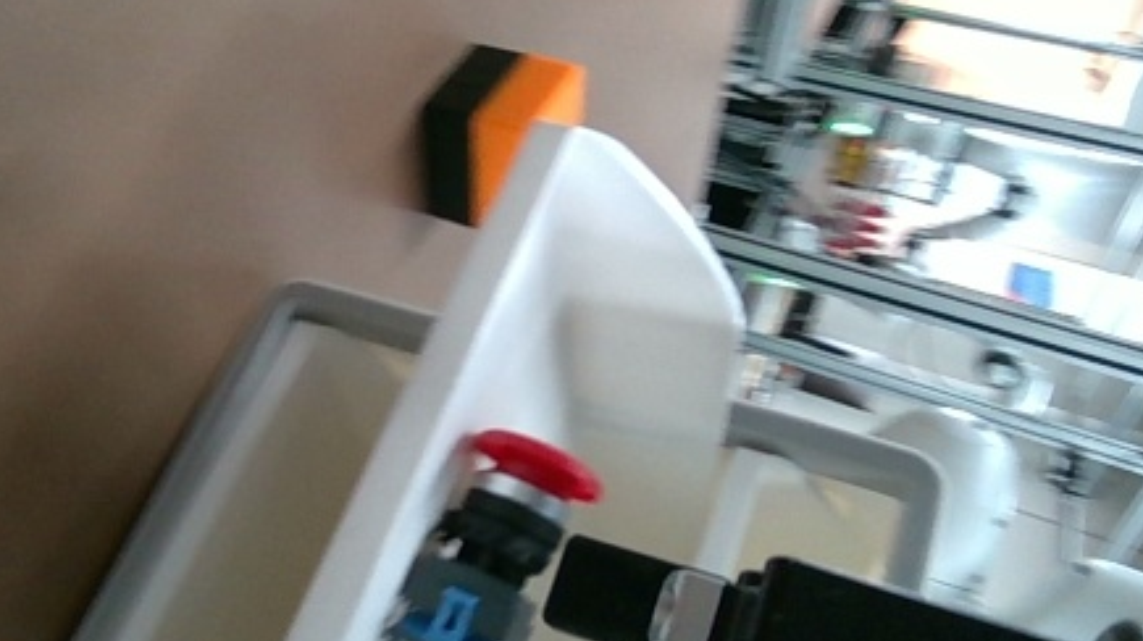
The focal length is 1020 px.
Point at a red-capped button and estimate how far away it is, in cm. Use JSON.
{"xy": [526, 458], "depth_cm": 25.3}
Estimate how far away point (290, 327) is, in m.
0.458
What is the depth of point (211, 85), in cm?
37.9
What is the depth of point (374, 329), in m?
0.448
